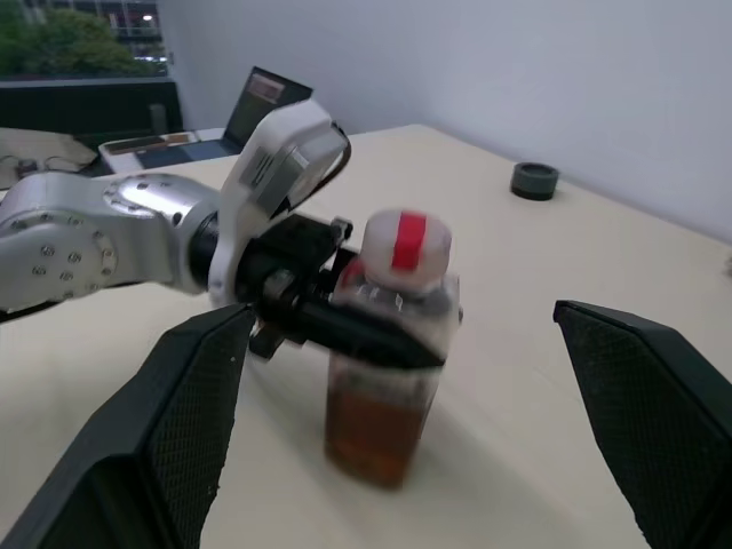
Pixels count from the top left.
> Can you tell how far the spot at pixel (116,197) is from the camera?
25.5 cm.
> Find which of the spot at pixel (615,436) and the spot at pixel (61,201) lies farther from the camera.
The spot at pixel (61,201).
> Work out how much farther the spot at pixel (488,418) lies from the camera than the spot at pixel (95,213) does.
8.1 cm.
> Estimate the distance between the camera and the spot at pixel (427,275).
20.6 cm.
